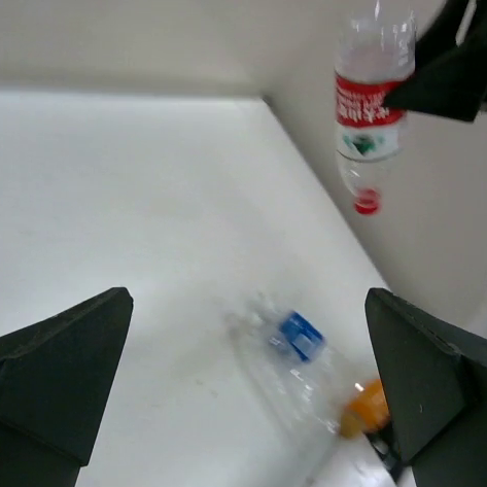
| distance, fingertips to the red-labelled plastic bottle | 10.2 inches. |
